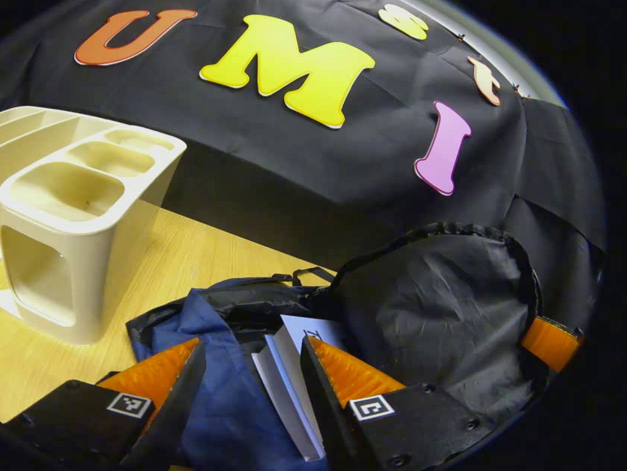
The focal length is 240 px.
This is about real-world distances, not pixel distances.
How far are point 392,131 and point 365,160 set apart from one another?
0.122 m

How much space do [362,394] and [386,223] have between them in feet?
1.747

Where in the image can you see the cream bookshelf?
(60, 220)

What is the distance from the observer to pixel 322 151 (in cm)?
49.8

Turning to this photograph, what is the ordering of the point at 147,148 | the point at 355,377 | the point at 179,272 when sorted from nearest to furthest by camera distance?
the point at 355,377 < the point at 147,148 < the point at 179,272

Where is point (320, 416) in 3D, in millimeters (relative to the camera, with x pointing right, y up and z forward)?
(10, -92, 78)

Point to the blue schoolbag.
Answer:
[225, 423]

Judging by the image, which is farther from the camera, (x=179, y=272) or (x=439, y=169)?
(x=439, y=169)

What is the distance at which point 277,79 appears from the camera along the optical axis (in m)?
0.405

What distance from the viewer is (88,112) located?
10.69 inches

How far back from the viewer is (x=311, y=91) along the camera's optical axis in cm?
43.7

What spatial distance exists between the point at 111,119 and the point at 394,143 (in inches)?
25.49

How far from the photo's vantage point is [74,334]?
4.03 inches

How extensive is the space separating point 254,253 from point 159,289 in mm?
257

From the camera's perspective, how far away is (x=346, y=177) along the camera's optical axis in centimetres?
51.2

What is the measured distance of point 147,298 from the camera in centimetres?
22.3

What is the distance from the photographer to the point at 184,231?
40.9cm

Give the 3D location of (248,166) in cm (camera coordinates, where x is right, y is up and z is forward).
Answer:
(-12.9, 16.4, 46.1)
